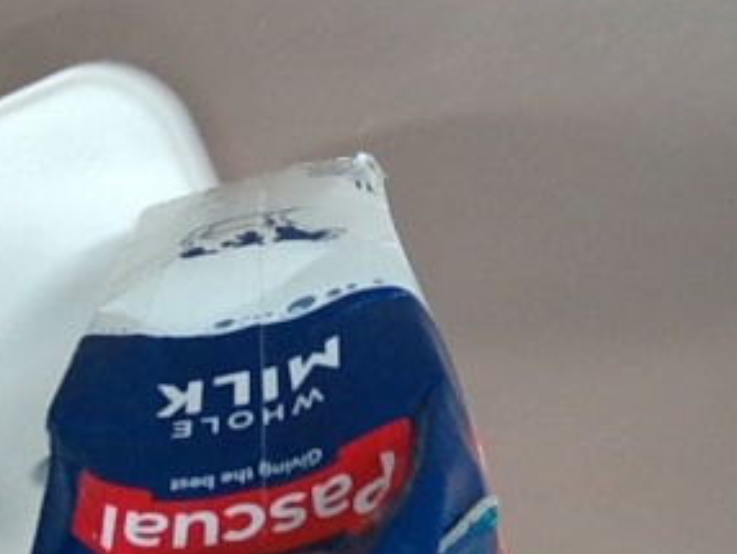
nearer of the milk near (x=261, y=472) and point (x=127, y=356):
The milk near (x=261, y=472)
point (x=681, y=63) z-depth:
372 mm
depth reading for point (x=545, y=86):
372 mm
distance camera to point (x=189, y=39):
360 mm
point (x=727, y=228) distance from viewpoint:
389 mm
